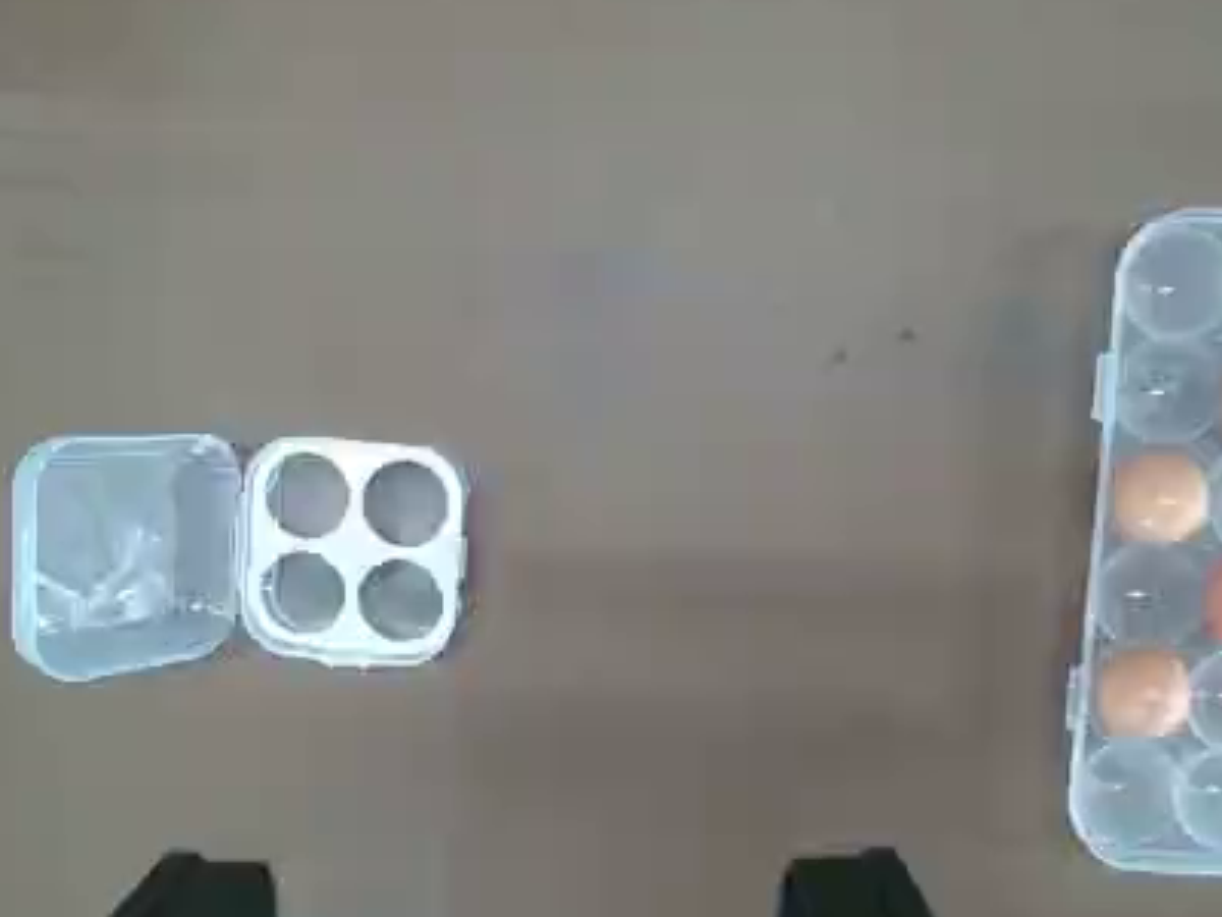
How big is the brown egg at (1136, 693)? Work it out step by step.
True span ≈ 3.9 cm
Opposite edges: (1098, 693), (1189, 693)
Span in the image = 1189 − 1098 = 91 px
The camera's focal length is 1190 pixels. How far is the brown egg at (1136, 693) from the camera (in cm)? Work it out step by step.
Depth = focal length × true span ÷ span in the image = 1190 × 3.9 ÷ 91 = 51.0 cm
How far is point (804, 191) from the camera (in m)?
0.557
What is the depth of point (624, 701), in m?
0.588
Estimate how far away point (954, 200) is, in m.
0.555
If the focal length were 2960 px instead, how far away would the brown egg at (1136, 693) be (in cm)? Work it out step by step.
Depth = focal length × true span ÷ span in the image = 2960 × 3.9 ÷ 91 = 126.9 cm
